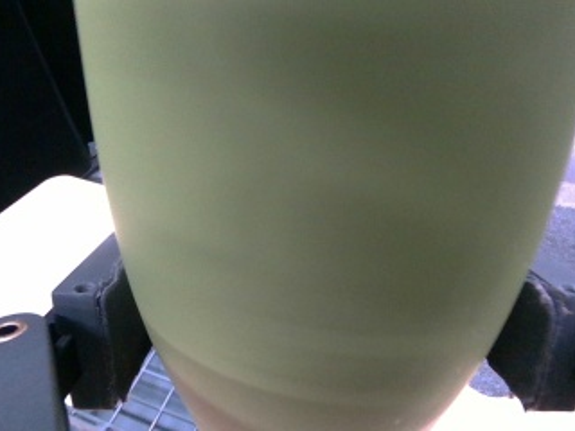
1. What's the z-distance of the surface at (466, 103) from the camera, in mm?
~42 millimeters
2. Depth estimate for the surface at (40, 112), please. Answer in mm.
~1141 millimeters
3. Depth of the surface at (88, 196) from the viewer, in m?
~0.488 meters
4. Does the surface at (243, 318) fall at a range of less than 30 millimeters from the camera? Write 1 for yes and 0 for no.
0
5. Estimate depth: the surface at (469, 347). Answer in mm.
~65 millimeters
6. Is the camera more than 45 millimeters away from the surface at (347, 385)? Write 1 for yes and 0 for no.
1
